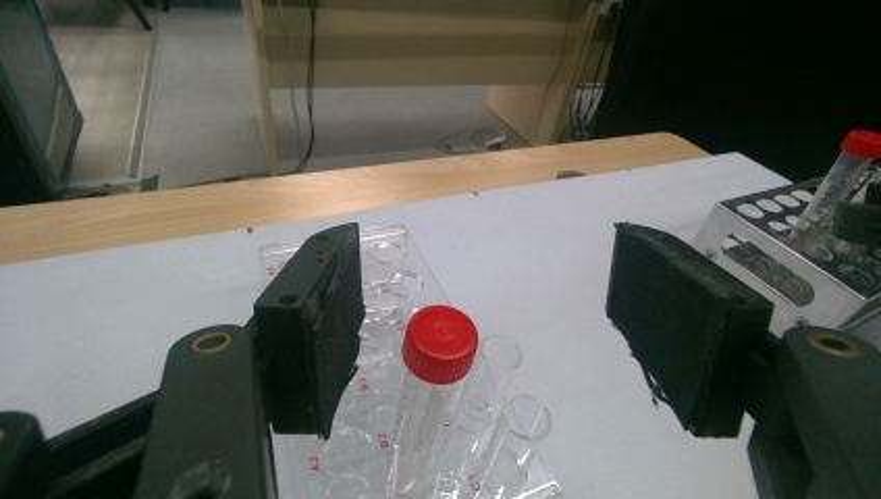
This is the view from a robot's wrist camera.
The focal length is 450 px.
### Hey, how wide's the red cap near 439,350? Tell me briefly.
For the red cap near 439,350, the width is 20 millimetres.

